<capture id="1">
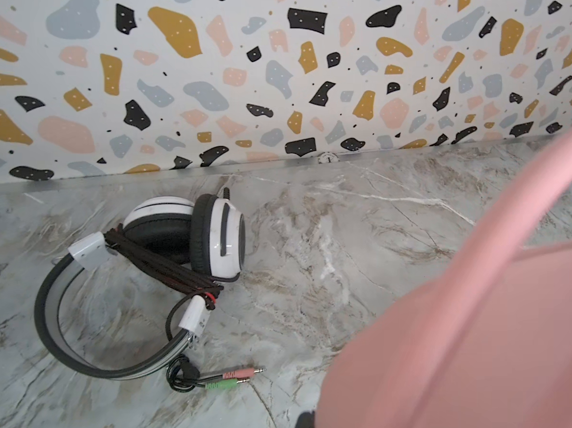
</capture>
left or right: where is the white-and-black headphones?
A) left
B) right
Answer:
A
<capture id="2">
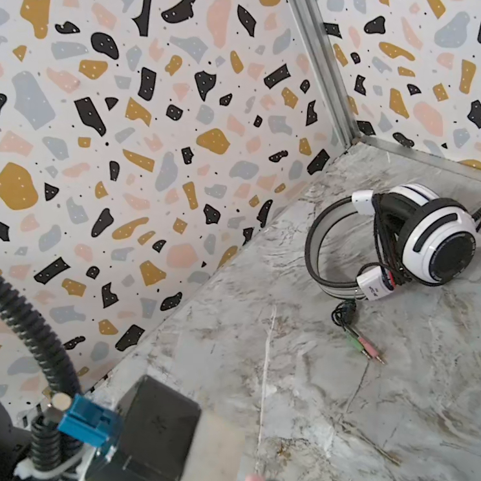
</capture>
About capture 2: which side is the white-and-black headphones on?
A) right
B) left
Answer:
A
